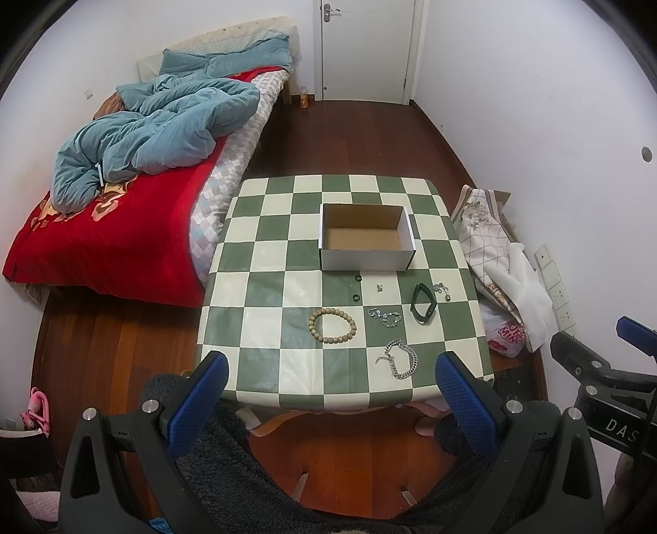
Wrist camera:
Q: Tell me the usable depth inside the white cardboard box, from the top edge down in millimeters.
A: 68 mm
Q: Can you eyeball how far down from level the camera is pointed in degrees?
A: 57 deg
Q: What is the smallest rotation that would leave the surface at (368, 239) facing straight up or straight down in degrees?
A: 1 deg
